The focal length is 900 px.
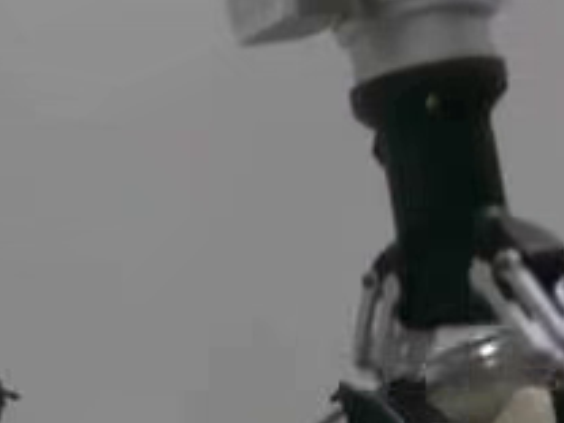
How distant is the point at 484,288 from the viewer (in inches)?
14.46

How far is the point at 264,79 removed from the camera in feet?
2.27

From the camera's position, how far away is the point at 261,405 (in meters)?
0.67

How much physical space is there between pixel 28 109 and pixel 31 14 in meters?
0.07

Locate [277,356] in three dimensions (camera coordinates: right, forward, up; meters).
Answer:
(-0.006, 0.677, -0.108)

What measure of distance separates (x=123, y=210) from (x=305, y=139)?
0.15 meters

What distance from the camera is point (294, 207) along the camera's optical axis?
69.0cm

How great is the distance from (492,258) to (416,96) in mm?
72

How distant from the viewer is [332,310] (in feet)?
2.27

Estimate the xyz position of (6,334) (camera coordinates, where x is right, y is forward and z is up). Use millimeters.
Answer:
(-199, 621, -89)

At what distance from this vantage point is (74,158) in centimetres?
64.4

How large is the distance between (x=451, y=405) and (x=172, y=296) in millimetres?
221

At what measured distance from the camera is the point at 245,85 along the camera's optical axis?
687 millimetres

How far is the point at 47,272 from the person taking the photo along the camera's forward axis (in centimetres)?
63.2

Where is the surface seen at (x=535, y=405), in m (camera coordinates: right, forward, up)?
(0.124, 0.477, -0.097)

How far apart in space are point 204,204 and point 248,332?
100mm

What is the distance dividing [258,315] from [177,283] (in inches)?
2.60

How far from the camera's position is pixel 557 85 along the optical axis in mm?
767
